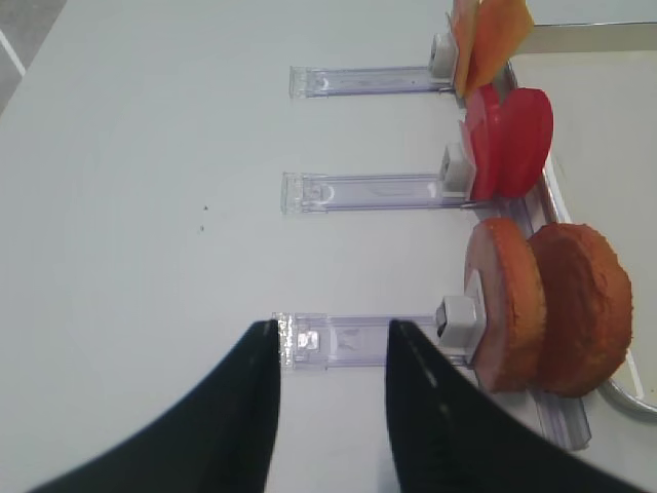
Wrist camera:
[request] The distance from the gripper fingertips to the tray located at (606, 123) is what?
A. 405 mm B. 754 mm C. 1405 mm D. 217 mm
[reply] A.
